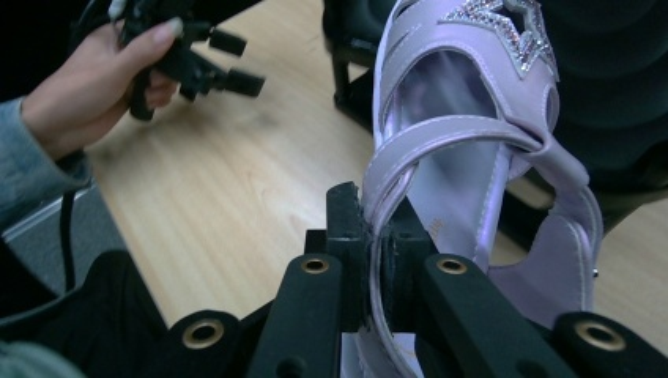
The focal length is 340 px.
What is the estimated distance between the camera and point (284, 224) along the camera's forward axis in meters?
0.30

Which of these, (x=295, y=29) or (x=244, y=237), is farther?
(x=295, y=29)

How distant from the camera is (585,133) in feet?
0.61

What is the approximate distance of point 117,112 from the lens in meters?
0.34

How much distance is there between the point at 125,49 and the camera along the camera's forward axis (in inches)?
11.60

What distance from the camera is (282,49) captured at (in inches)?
17.84

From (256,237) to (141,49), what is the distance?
0.622ft

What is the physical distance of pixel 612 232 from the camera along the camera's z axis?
0.837 feet

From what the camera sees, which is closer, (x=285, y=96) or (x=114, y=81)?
(x=114, y=81)

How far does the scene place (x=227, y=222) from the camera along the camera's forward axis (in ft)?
1.01

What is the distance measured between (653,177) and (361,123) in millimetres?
230

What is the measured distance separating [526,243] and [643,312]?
0.255 feet

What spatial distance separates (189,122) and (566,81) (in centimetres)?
35.9

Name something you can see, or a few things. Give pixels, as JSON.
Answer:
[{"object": "lilac sandal", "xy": [473, 148]}]

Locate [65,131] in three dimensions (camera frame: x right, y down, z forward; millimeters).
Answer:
(-246, -53, 312)

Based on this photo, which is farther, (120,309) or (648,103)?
(120,309)

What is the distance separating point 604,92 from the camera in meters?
0.18

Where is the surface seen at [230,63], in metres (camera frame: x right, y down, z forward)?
(-0.135, -0.164, 0.449)
